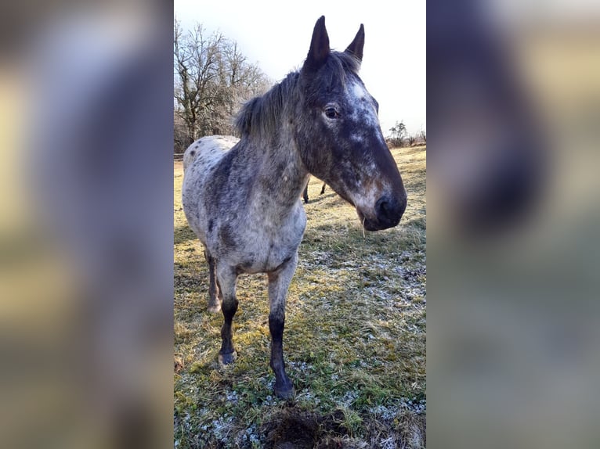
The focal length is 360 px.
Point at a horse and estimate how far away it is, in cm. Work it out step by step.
Location: (279, 173)
Opposite edges: (219, 360), (363, 29)
Span in the image = sqrt((363 - 219)^2 + (360 - 29)^2) = 361 px
Physical span ≈ 185.0 cm
Distance from the camera = focal length * physical span / span in the image = 360 * 185.0 / 361 = 184.5 cm
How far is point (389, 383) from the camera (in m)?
1.88
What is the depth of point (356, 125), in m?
1.50
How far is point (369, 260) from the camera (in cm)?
215.4
